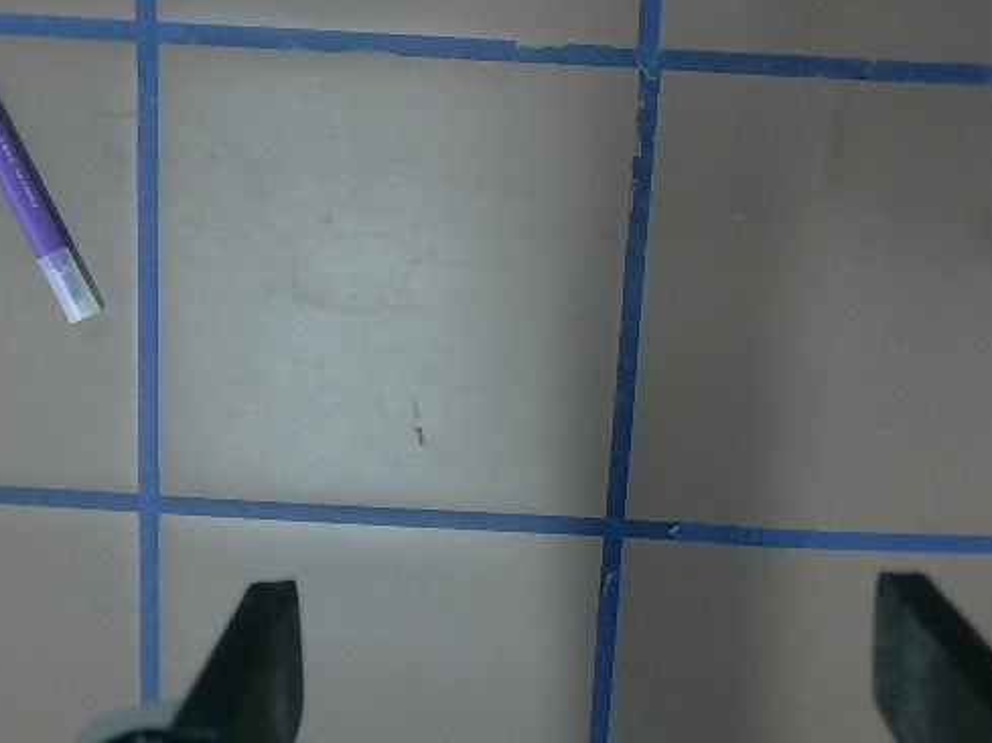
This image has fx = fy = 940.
How far from the tips of my gripper is the purple pen seen at column 9, row 165? about 400 millimetres
